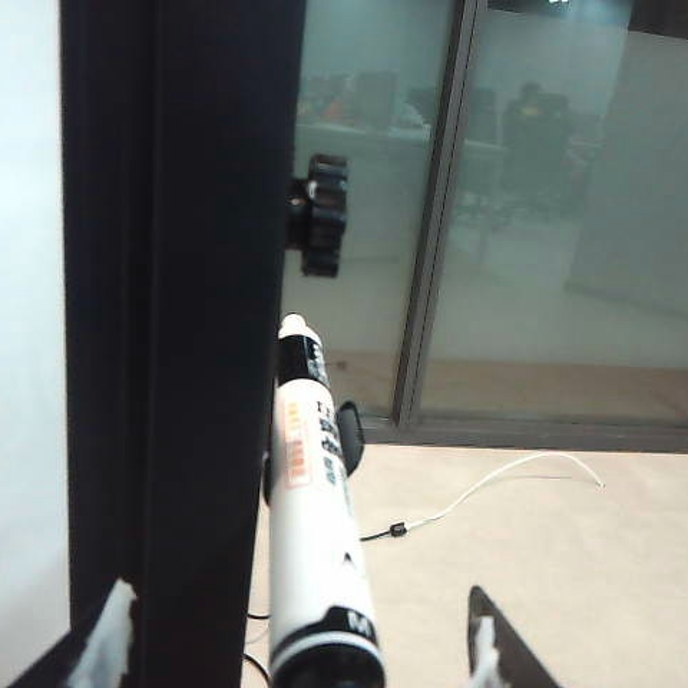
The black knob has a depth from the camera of 11.1 cm.
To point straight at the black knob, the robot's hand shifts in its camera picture up.
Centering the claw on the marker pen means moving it 0.0 cm to the right and 0.1 cm up.
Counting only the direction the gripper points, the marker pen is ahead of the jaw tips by 2.1 cm.
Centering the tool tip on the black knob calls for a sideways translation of 0.1 cm to the right.
